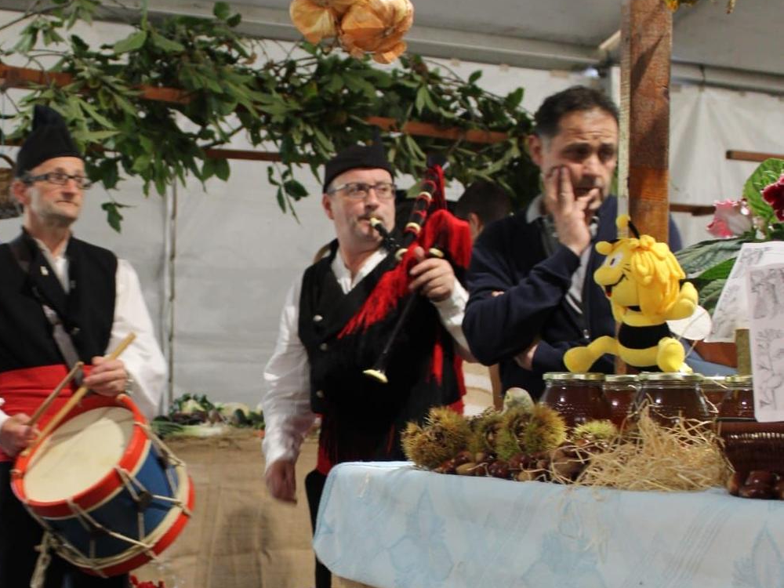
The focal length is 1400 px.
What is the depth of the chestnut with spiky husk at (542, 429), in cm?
187.4
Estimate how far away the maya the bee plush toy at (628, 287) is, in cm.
195.2
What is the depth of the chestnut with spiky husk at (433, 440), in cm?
210.9
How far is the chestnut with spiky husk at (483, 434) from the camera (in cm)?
200.6
